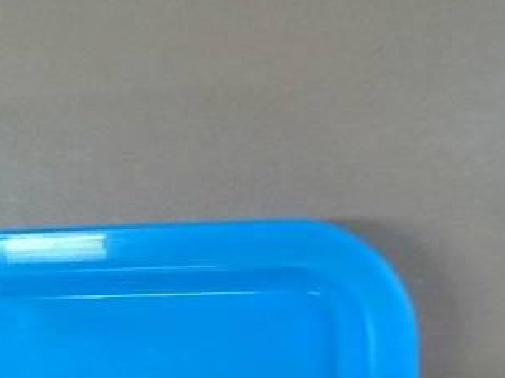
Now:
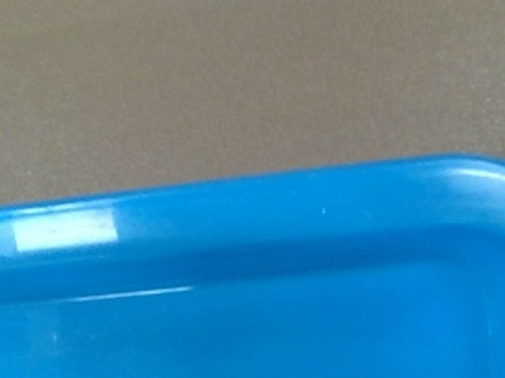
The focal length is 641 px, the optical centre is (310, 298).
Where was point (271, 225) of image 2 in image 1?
[176, 258]
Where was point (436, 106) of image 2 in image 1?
[310, 177]
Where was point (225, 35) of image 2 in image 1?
[162, 113]
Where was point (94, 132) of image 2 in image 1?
[62, 175]
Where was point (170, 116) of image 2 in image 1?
[118, 168]
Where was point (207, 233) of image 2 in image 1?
[132, 260]
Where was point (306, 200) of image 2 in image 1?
[200, 243]
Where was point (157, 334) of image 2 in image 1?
[98, 327]
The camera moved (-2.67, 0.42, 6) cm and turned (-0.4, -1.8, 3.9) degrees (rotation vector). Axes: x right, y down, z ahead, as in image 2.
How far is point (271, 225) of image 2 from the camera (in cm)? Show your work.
Same point in image 1: (176, 258)
Lens distortion: small
Without the rotation = (176, 258) rotated by (0.4, 1.8, -3.9) degrees = (194, 262)
Shift in x = 194 − 271 = -77 px
Pixels from centre = 194 − 310 = -116 px
Depth = (focal length × move right − pixels from centre × move ahead) ÷ shift = (641 × (-2.67) − (-116) × 6) ÷ (-77) = (-1711.47 − (-696)) ÷ (-77) = -1015.47 ÷ (-77) = 13.2 cm
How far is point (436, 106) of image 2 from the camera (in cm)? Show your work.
Same point in image 1: (310, 177)
Lens distortion: small
Without the rotation = (310, 177) rotated by (0.4, 1.8, -3.9) degrees = (322, 172)
Shift in x = 322 − 436 = -114 px
Pixels from centre = 322 − 310 = 12 px
Depth = (focal length × move right − pixels from centre × move ahead) ÷ shift = (641 × (-2.67) − 12 × 6) ÷ (-114) = (-1711.47 − 72) ÷ (-114) = -1783.47 ÷ (-114) = 15.6 cm
